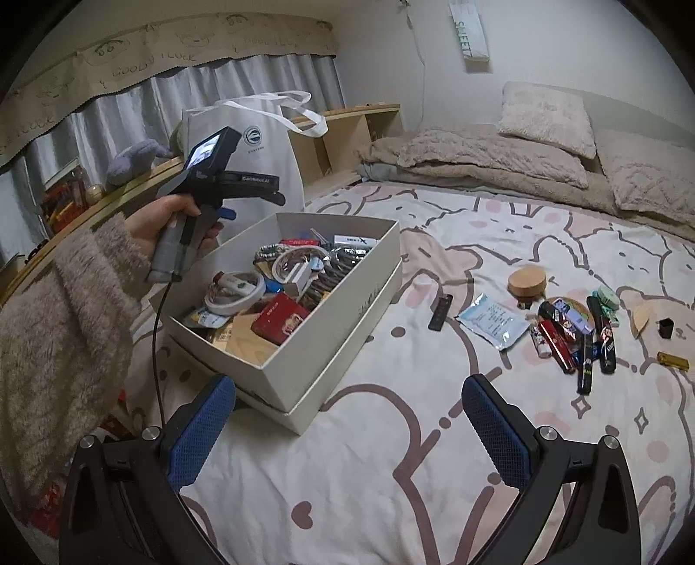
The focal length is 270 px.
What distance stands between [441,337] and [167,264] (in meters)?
0.346

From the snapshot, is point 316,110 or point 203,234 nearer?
point 203,234

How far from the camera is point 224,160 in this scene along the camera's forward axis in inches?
10.77

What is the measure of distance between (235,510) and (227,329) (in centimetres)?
22.1

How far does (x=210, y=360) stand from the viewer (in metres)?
0.269

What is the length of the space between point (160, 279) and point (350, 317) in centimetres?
22.3

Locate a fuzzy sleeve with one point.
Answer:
(66,330)

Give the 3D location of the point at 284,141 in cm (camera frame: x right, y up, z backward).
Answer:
(-15.2, 37.0, -53.7)

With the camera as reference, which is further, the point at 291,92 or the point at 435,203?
the point at 435,203

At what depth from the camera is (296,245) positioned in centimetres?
47.2

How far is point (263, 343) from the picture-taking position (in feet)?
0.846

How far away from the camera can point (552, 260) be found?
0.402 m

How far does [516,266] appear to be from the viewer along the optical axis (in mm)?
421

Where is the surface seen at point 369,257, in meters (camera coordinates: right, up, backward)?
(0.023, 0.051, -0.324)

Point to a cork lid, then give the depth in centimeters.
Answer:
(526, 283), 35.1 centimeters

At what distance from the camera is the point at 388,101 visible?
111.7 cm

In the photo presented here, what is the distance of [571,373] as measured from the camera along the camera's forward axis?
0.231 metres

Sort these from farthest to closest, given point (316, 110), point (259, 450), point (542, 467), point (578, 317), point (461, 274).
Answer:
point (316, 110) > point (461, 274) > point (578, 317) > point (259, 450) > point (542, 467)

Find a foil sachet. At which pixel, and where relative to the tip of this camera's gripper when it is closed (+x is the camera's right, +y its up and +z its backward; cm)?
(492, 320), offset (19.5, 0.7, -20.1)

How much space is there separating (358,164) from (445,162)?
0.372 m
